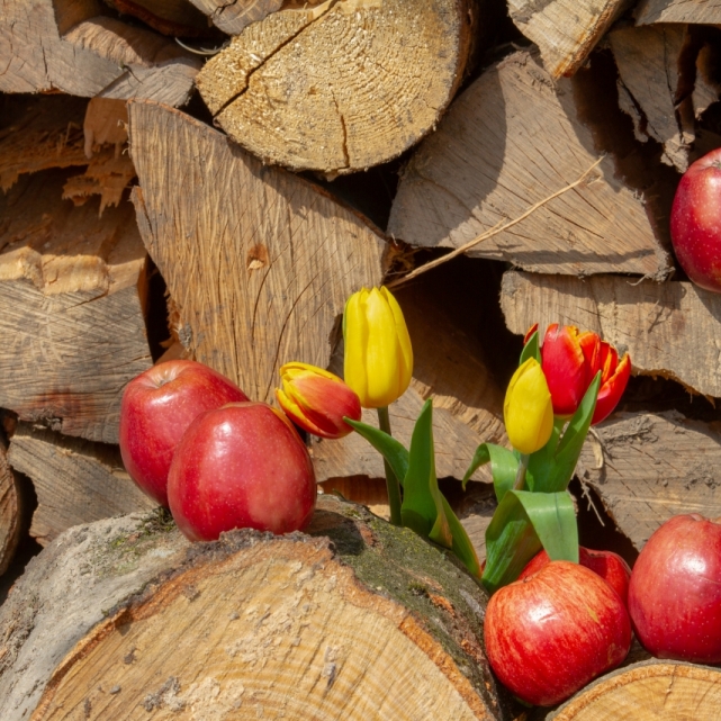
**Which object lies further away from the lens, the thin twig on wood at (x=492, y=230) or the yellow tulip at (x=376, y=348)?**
thin twig on wood

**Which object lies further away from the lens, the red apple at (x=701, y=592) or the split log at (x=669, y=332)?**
split log

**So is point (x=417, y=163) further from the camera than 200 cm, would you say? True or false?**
false

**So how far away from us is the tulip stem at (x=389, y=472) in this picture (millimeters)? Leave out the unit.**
881

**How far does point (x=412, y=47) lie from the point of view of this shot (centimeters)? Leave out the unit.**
90.3

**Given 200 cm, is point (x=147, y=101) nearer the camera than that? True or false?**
true

